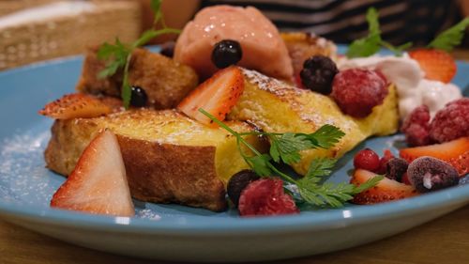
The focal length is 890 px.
<question>distance from the blueberry near (431,174) to the spot at (89,222)? No need to be exact. Reply in plain English.</question>
<answer>Roughly 5 inches.</answer>
<question>Is the blueberry near (431,174) nearer than 8 inches to the camera or not? Write 1 for yes and 0 for no.</question>
<answer>0</answer>
<question>What depth does the camera see the parsley sprig near (291,156) at? No need to be exact. Reply in plain English.</question>
<answer>That's 13 inches.</answer>
<question>Estimate the distance from the camera to the strawberry slice near (98,180). No need to be exact. Reply in plain English.</question>
<answer>Close to 13 inches.</answer>
<question>In this photo, does the raspberry near (358,91) lie less than 29 inches from the point the shot was taken from? Write 1 for yes and 0 for no.</question>
<answer>1</answer>
<question>The pink sorbet scoop — depth? No need to be exact. Reply in plain English.</question>
<answer>It's 15 inches away.</answer>
